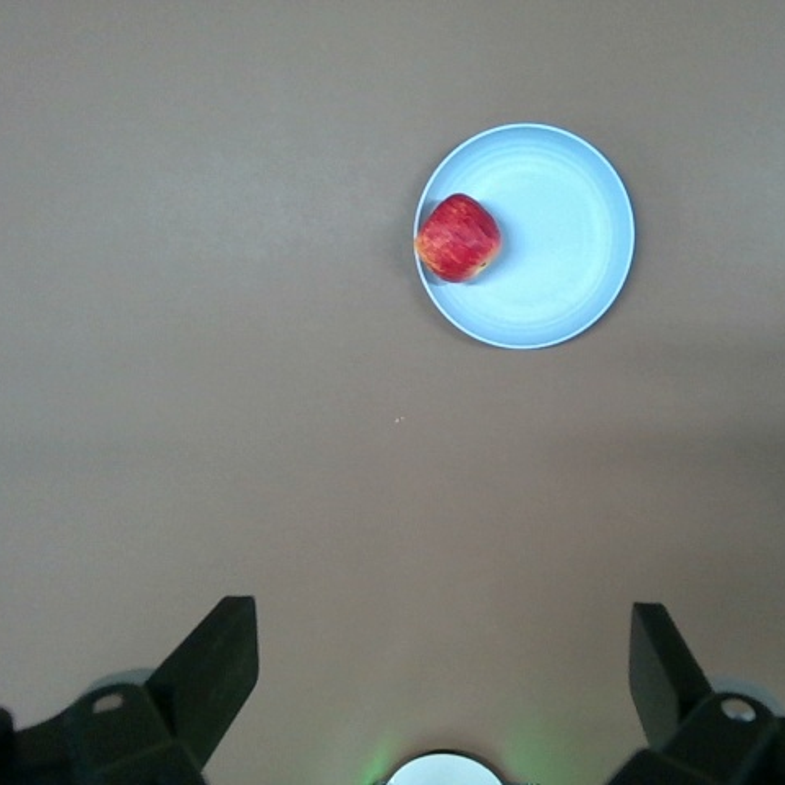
Question: What's the grasp width for the apple? Answer in m.
Answer: Maybe 0.070 m.

Question: Looking at this photo, what's the depth of the apple? Answer in m.
Answer: Around 0.532 m.

